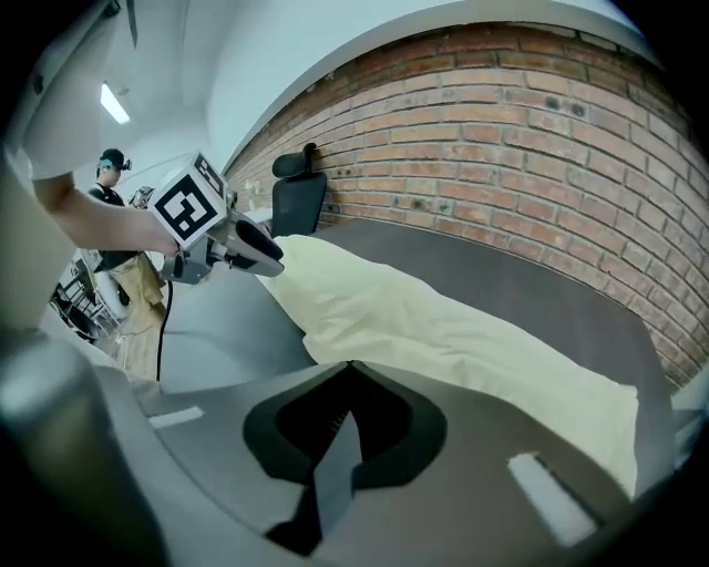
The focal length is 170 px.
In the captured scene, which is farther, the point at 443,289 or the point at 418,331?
the point at 443,289

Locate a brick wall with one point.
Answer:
(499, 122)

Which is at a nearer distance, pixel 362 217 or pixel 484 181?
pixel 484 181

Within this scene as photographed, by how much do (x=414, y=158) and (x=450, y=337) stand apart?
0.555 meters

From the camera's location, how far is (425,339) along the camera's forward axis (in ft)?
0.686

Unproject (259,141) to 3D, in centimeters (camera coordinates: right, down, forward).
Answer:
(-80.7, -119.9, 109.1)

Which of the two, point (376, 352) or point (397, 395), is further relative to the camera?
point (376, 352)

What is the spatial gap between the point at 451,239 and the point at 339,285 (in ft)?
1.332

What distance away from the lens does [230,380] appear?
6.95 inches

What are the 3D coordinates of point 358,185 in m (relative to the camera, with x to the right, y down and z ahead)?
(0.025, -0.414, 0.682)

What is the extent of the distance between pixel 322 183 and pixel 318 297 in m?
0.592

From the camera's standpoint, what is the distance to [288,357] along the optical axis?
8.21 inches

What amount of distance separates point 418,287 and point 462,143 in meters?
0.451

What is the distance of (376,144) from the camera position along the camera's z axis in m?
0.530

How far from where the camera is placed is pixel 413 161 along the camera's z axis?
0.475 metres

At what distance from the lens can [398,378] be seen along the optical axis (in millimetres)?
81

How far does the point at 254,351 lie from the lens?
21.6 centimetres

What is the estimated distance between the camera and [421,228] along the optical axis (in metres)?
0.576
